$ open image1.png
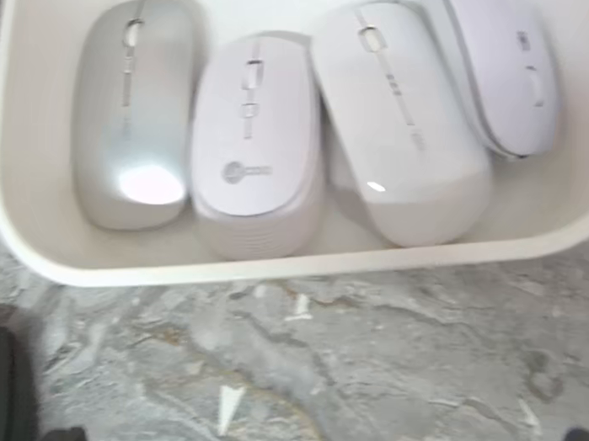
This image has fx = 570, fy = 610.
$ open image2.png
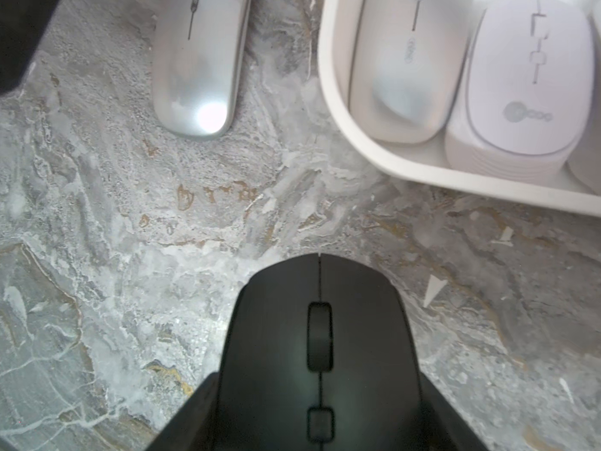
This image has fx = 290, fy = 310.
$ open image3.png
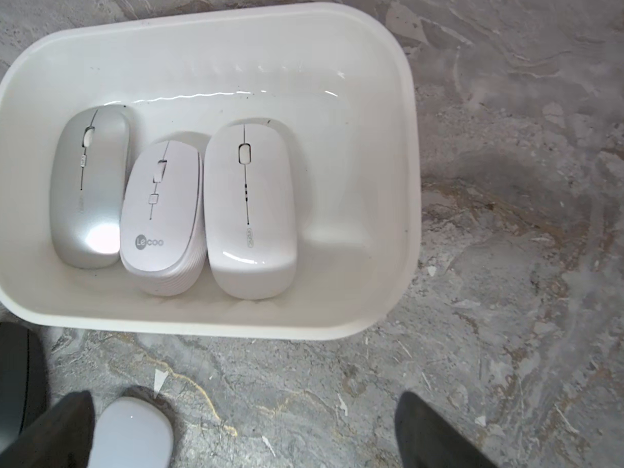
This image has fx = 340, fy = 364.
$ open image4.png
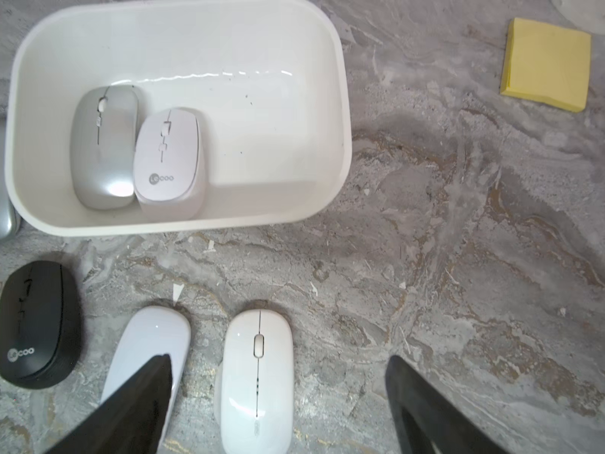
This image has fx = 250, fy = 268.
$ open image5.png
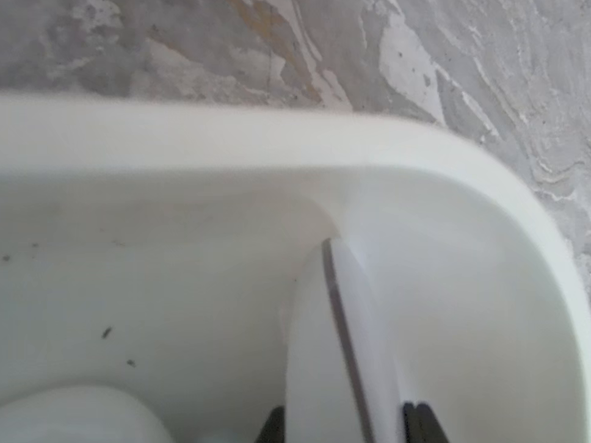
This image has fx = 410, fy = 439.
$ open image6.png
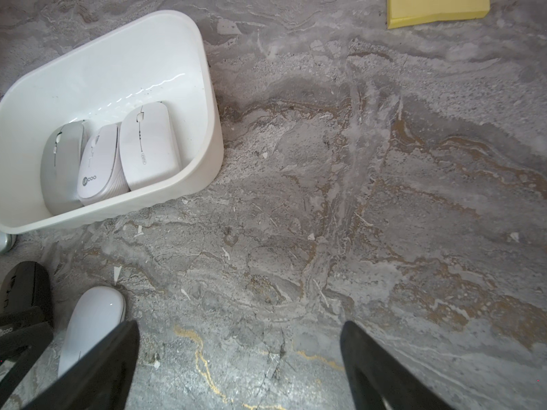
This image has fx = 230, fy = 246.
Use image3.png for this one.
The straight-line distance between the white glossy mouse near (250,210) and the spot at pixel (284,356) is 3.8 inches.
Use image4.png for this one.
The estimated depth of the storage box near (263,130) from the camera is 9.7 inches.
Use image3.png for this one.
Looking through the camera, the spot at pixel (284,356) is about 9.3 inches away.
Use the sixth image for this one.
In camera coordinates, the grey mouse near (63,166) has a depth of 9.2 inches.
